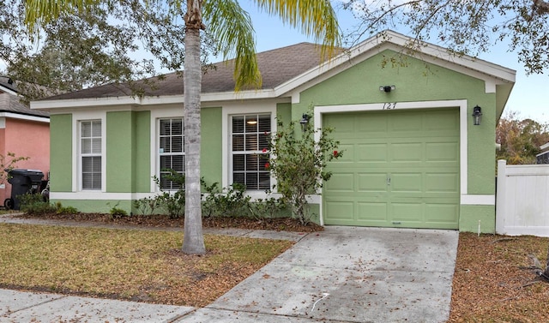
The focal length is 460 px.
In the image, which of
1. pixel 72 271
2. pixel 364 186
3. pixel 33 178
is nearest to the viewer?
pixel 72 271

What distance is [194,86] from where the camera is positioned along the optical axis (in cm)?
693

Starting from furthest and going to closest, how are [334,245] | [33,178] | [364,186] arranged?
[33,178] → [364,186] → [334,245]

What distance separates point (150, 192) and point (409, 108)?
20.6 feet

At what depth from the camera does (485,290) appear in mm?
5191

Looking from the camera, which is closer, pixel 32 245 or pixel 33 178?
pixel 32 245

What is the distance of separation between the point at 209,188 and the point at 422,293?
6066mm

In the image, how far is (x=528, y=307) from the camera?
4.50 m

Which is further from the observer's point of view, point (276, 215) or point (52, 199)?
point (52, 199)

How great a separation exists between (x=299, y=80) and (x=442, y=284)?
5.14 meters

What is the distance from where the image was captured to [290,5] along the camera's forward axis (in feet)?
21.6

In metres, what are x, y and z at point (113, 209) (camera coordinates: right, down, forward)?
(-3.83, 1.14, 10.89)

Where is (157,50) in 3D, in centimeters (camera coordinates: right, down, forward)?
(-254, -240, 990)

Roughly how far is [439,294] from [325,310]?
4.58 feet

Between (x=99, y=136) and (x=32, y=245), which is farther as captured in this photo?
(x=99, y=136)

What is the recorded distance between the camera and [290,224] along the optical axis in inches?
366

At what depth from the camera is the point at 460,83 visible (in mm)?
8484

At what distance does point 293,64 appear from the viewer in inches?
470

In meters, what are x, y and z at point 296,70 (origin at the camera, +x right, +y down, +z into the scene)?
(0.54, -2.25, 11.29)

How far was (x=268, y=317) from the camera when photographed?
4.55 meters

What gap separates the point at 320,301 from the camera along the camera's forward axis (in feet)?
16.4

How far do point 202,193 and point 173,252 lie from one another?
11.7 feet

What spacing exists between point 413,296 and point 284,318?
156cm
